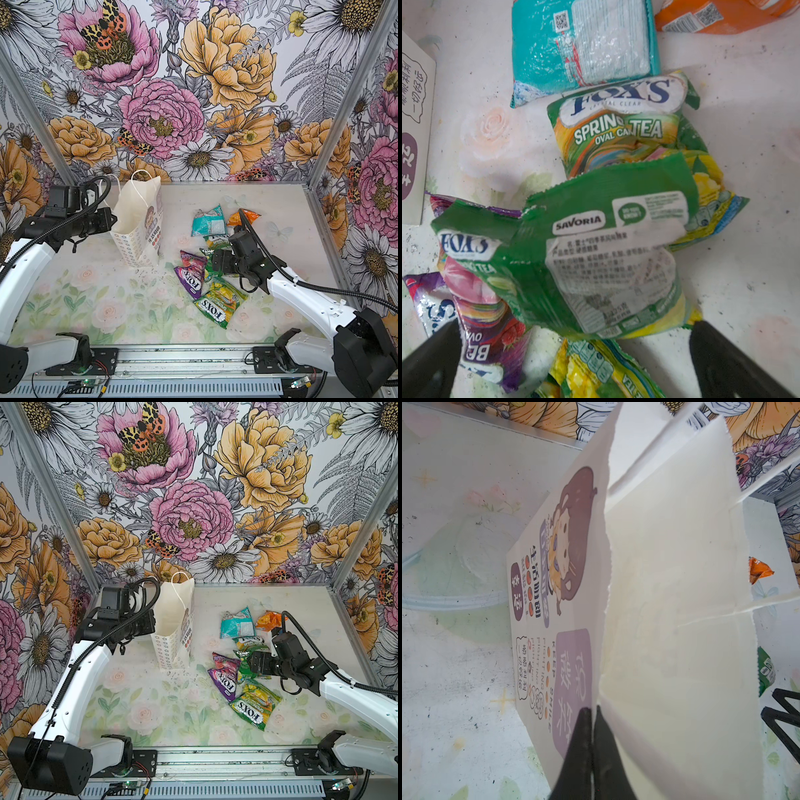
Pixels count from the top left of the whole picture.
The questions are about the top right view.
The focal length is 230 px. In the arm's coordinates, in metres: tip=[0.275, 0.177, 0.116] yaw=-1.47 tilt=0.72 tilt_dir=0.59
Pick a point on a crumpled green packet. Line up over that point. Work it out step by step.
Crumpled green packet: at (609, 250)
Spot straight below the gripper: (586, 322)
Gap right in the image ≈ 0.017 m
Gap up in the image ≈ 0.032 m
Image right, in the arm's axes = (cos(yaw), sin(yaw)) = (cos(-1.47), sin(-1.47)) = (0.101, -0.995)
Image up, in the arm's axes = (-sin(yaw), cos(yaw)) = (0.995, 0.101)
Move = gap right * image right + gap up * image up = 0.017 * (0.101, -0.995) + 0.032 * (0.995, 0.101) = (0.034, -0.014) m
Target = tip + move = (0.275, 0.177) + (0.034, -0.014) = (0.309, 0.163) m
Length of the move = sqrt(0.034^2 + (-0.014)^2) = 0.037 m
Lined up before the move (within 0.02 m)? 0.037 >= 0.02, so no
